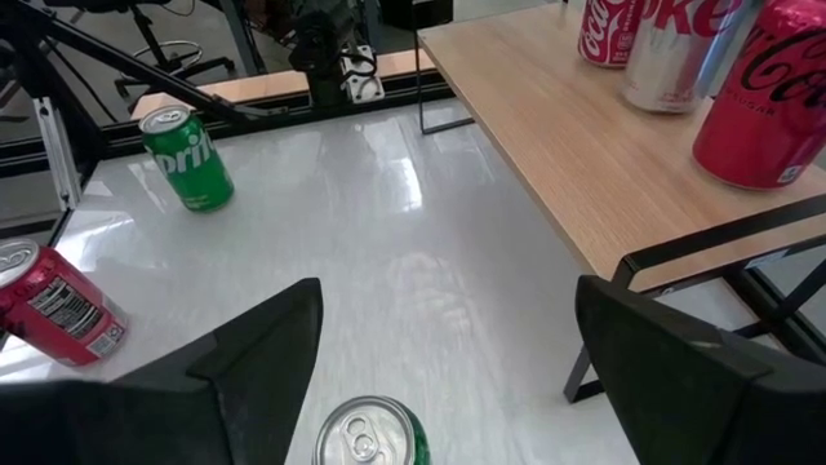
- Compared with the red-sided can at column 609, row 21, does the red can at column 58, row 314 have more room between it and the photo's bottom edge?
- no
- Would shifting the red-sided can at column 609, row 21 to the right, in the camera's view, reduce its clearance from the red can at column 58, row 314?
- no
- If you reflected this image in a mirror held along its side edge, would the reflection show the silver can at column 687, row 31 to the right or left of the red can at column 58, row 314?
- left
- Which sideways direction, right or left, would bring the gripper nearer to the red-sided can at column 609, row 21 as the camera sees it?
- right
- Reading the picture as a north-up map, is the silver can at column 687, row 31 further south than the red can at column 58, row 314?
- no
- Pushed sideways the long way to the frame's border, which border does the silver can at column 687, row 31 hit, right or left?
- left
